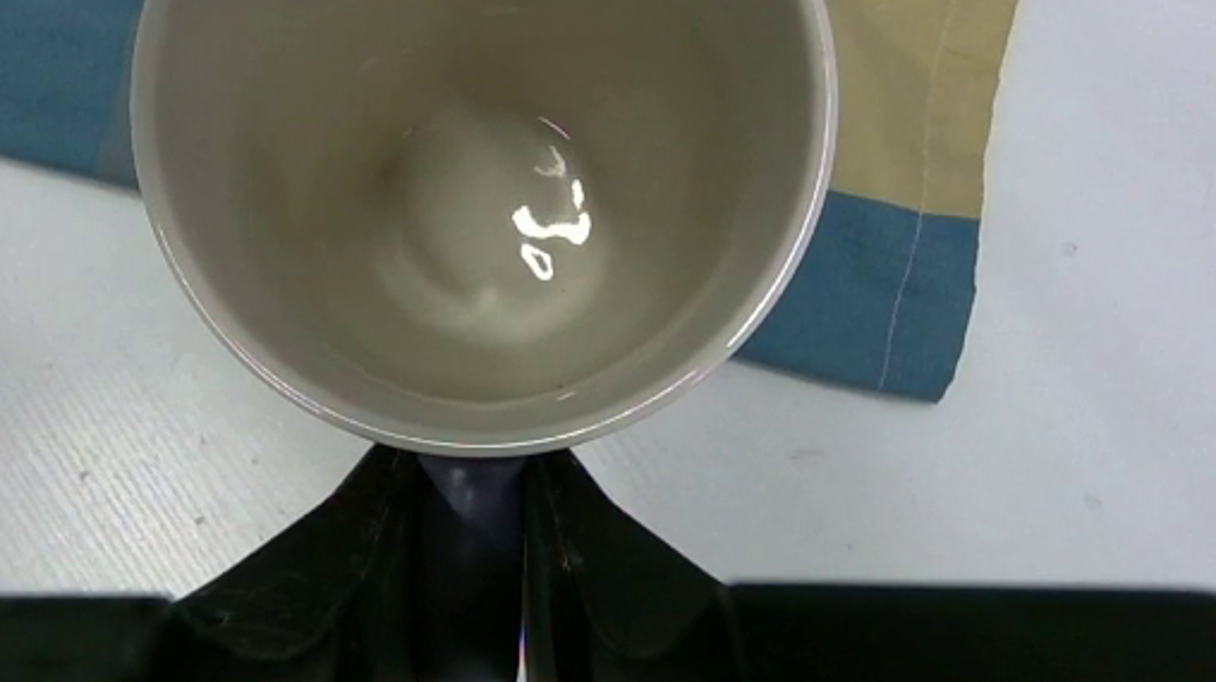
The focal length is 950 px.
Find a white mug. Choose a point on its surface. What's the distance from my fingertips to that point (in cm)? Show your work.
Where the fingertips would meet: pixel (470, 442), depth ≈ 14.9 cm
White mug: pixel (482, 216), depth ≈ 16.0 cm
Forward = object depth - fingertip depth = 16.0 - 14.9 = 1.1 cm
Right of the fingertips ≈ 0.2 cm
Down from the fingertips ≈ -3.7 cm
Straight-line distance = √(forward² + right² + down²) = √(1.1² + 0.2² + (-3.7)²) = 3.9 cm
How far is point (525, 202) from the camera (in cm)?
16.0
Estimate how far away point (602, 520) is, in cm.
9.8
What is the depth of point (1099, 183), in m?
0.32
